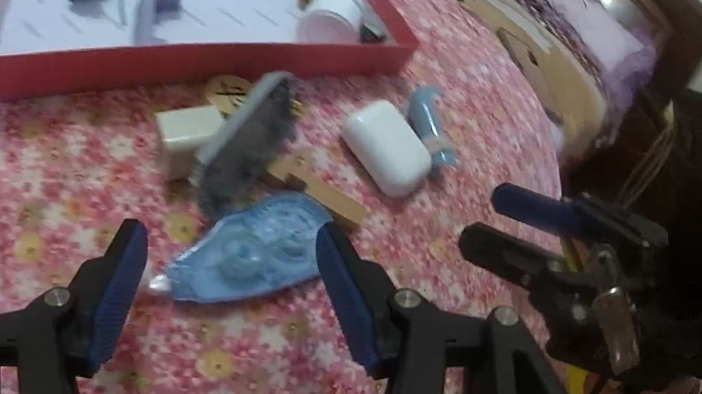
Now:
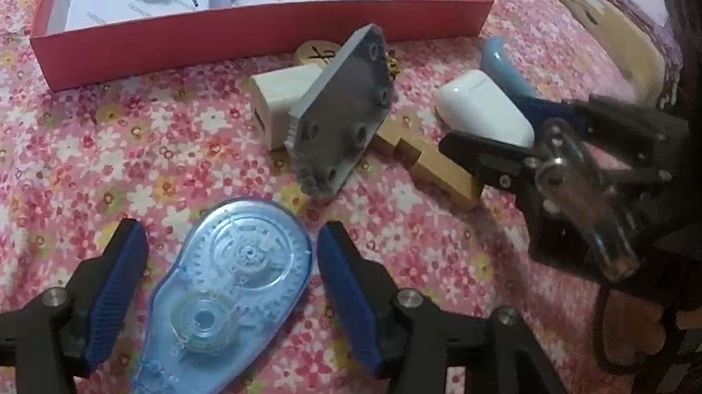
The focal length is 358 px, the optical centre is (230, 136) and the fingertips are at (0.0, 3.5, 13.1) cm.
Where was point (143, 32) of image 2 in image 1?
[66, 62]
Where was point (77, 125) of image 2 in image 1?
[3, 140]
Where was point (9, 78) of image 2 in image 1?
out of view
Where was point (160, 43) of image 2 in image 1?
[82, 71]
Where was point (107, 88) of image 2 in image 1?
[32, 105]
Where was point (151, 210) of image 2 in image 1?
[61, 227]
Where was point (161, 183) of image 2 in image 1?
[71, 203]
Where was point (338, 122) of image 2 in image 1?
[237, 156]
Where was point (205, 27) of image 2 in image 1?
[123, 61]
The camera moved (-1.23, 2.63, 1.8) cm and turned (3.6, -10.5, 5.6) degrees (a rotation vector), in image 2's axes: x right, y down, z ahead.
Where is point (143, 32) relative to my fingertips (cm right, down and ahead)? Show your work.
In image 1: (66, 62)
Lens distortion: large, but it mostly cancels out here
With the camera's turn undone = (66, 62) rotated by (-3.6, 10.5, -5.6) degrees = (136, 101)
Disparity in y = 101 − 32 = 69 px
Pixels from centre = 101 − 136 = -35 px
Depth = (focal length × move down − pixels from centre × move ahead) ÷ disparity = (358 × 2.63 − (-35) × 1.8) ÷ 69 = (941.54 − (-63)) ÷ 69 = 1004.54 ÷ 69 = 14.6 cm
Right of the camera ≈ -3.7 cm
Down from the camera ≈ -4.4 cm
From the fingertips = (right, down, depth) − fingertips = (-3.7, -4.4, 14.6) − (0.0, 3.5, 13.1) = (-3.7, -7.9, 1.5) cm
Would the fingertips close on that exact spot? no
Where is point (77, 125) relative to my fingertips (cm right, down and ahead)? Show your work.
In image 1: (3, 140)
Lens distortion: too large to triangulate
Depth ≈ 14.9 cm
Right of the camera ≈ -6.8 cm
Down from the camera ≈ -0.5 cm
From the fingertips = (right, down, depth) − fingertips = (-6.8, -0.5, 14.9) − (0.0, 3.5, 13.1) = (-6.8, -4.0, 1.8) cm
Would the fingertips close on that exact spot? no
